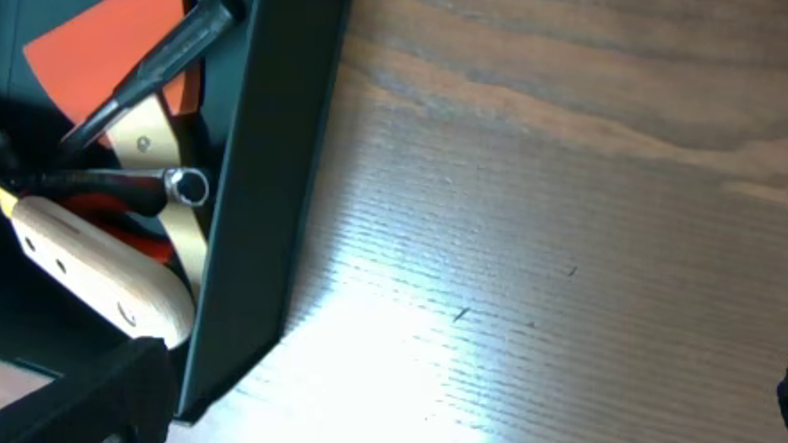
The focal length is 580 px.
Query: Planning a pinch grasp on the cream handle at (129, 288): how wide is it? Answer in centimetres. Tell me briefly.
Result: It measures about 2.7 centimeters.
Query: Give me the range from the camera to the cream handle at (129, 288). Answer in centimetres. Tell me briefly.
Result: Around 21.7 centimeters.
